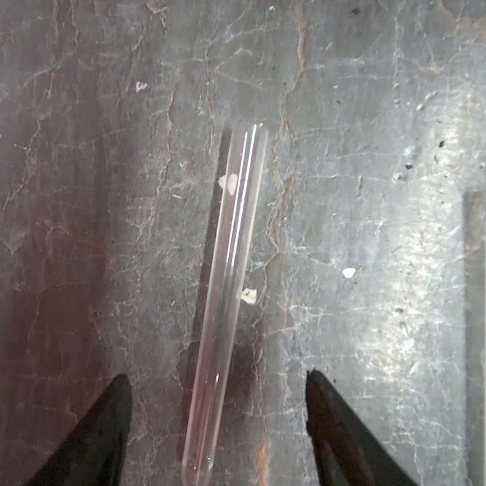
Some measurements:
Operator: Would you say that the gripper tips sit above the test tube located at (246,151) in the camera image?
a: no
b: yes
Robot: a
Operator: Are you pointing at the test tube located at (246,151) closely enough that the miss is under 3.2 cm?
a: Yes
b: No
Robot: b
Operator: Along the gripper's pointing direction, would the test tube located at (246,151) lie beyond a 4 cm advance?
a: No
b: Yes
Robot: b
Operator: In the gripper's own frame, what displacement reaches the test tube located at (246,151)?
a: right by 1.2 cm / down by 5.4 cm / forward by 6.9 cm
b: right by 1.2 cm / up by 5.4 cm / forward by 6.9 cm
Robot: b
